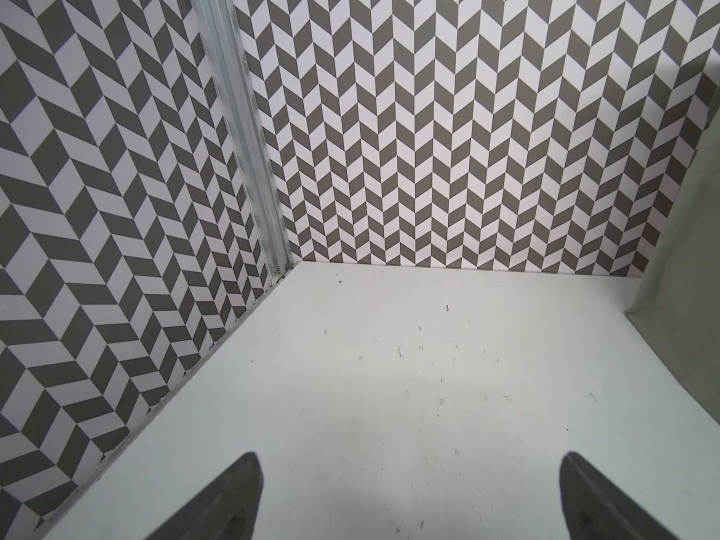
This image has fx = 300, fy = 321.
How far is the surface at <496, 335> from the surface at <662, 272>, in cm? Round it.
I get 19 centimeters.
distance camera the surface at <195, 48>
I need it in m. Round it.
Looks like 0.39 meters.
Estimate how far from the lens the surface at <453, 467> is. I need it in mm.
About 208 millimeters from the camera.
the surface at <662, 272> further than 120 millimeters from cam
Yes.
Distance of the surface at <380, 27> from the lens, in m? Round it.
Roughly 0.38 meters from the viewpoint.
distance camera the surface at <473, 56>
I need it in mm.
About 371 millimeters from the camera.
